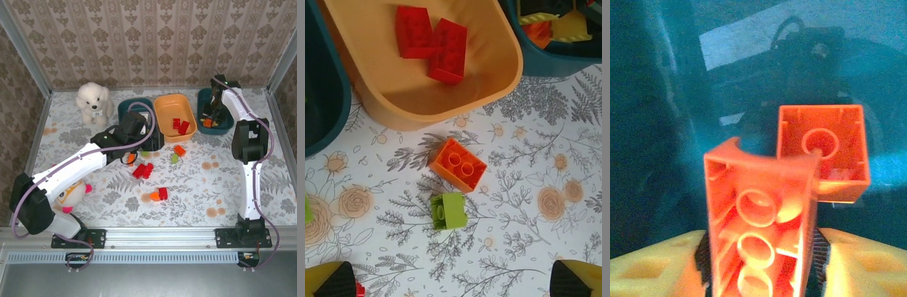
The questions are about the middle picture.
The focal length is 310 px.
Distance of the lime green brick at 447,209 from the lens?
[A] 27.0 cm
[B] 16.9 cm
A
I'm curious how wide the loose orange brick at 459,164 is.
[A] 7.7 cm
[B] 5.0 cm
B
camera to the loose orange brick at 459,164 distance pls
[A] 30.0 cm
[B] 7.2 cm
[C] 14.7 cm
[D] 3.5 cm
A
